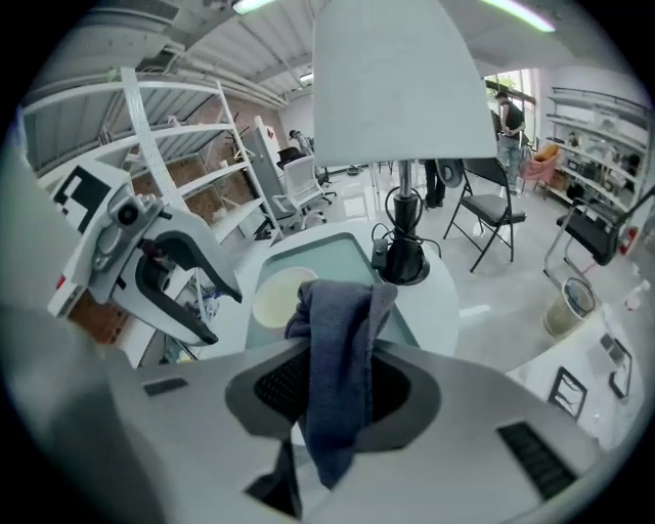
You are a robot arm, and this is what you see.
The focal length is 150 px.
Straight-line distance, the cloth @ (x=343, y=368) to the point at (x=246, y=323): 0.8ft.
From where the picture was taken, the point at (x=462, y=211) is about 4.7ft away.
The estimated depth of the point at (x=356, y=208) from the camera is 7.1ft.
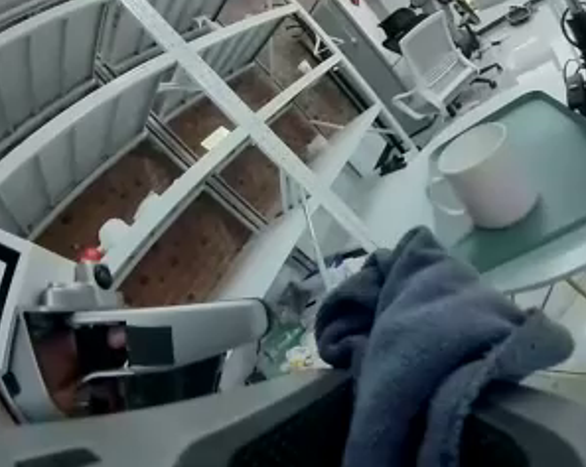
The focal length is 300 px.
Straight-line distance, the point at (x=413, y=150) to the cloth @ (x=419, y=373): 6.9ft.
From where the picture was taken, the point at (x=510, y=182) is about 0.8ft away.
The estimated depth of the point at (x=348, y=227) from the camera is 4.4ft.
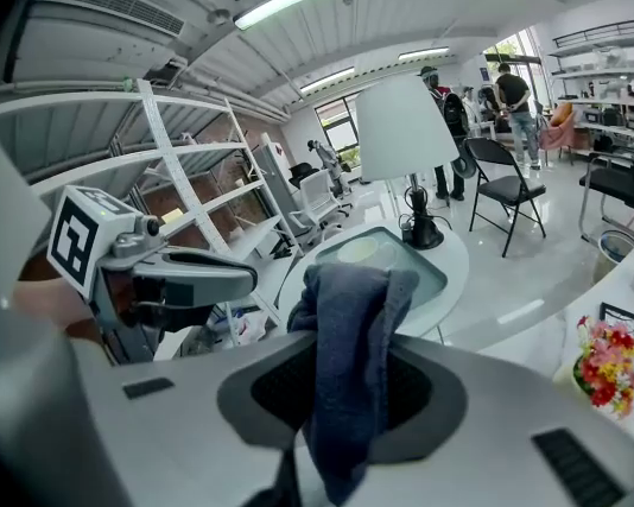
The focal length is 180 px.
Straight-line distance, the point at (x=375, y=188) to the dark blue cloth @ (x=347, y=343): 12.9ft.
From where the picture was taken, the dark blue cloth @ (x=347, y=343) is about 0.3ft away.
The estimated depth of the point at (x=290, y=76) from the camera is 8.4ft.
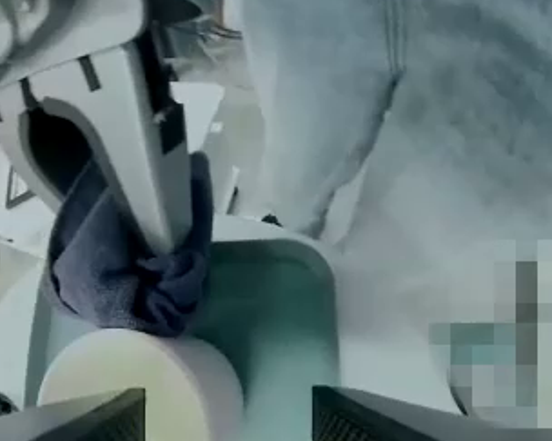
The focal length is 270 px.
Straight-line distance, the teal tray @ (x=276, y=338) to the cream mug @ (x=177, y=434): 0.3ft.
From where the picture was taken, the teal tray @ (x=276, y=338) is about 0.6ft away.
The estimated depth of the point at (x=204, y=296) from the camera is 0.4ft.
